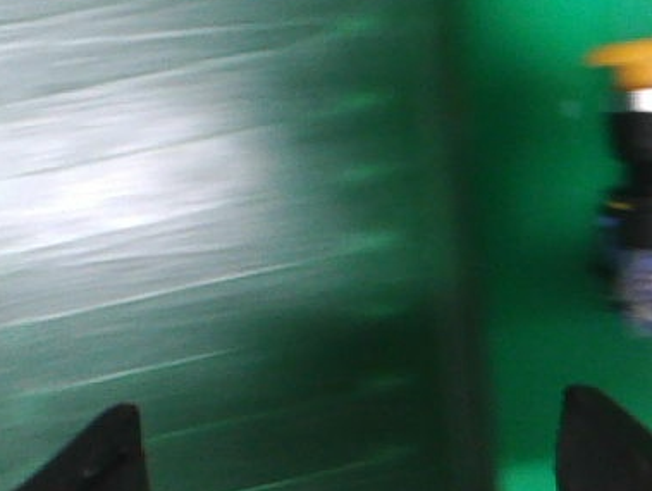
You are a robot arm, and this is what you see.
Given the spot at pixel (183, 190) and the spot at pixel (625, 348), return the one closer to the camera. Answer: the spot at pixel (183, 190)
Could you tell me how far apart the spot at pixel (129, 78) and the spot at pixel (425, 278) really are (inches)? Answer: about 2.9 inches
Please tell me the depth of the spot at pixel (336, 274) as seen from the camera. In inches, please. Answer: about 7.1 inches
